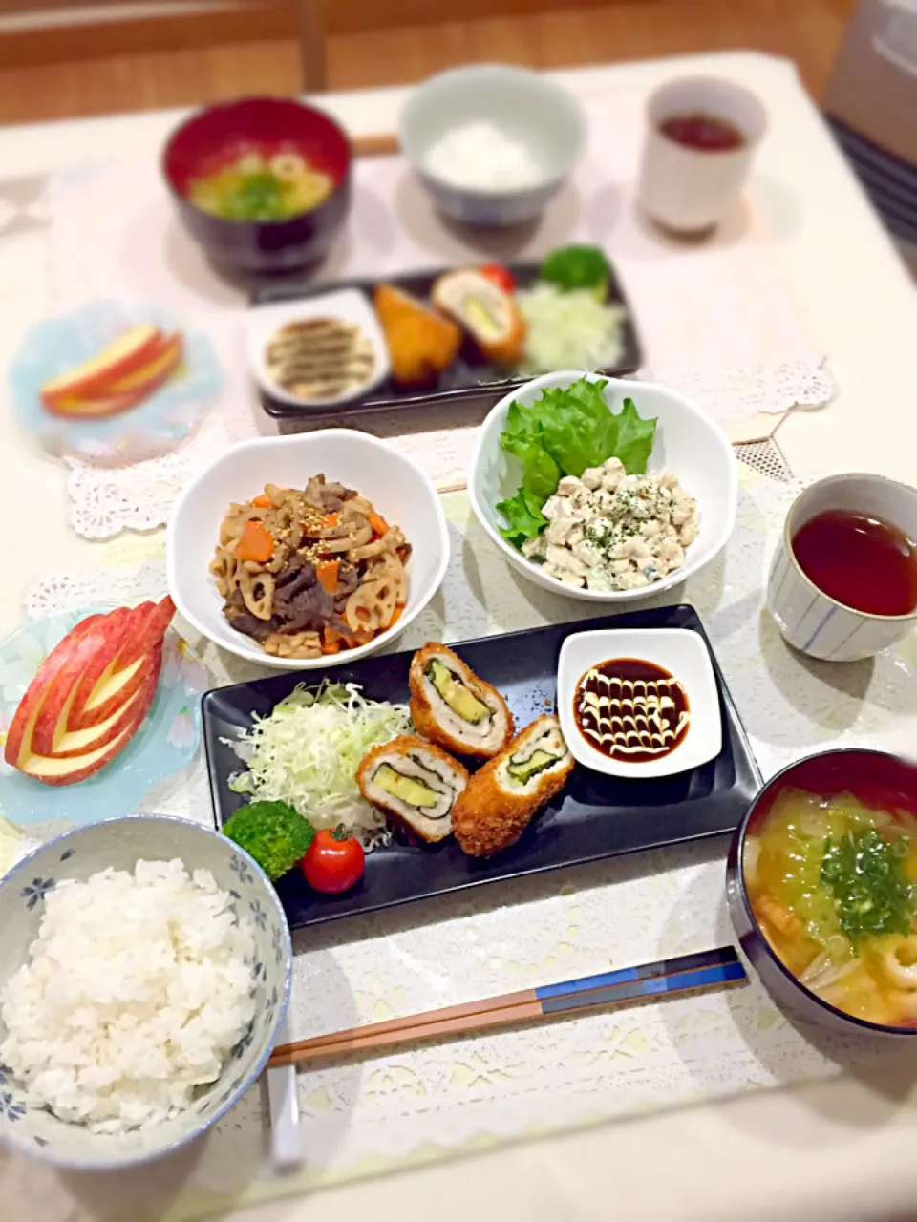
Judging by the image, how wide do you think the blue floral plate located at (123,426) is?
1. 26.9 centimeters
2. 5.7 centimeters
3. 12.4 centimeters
3

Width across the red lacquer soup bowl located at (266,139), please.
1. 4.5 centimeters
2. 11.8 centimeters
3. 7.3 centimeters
2

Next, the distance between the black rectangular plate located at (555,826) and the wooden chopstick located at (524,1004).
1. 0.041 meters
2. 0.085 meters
2

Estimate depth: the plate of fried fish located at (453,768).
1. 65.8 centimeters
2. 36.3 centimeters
1

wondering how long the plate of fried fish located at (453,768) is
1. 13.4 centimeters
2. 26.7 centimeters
2

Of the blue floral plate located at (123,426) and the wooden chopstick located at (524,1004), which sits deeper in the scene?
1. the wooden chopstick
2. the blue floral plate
2

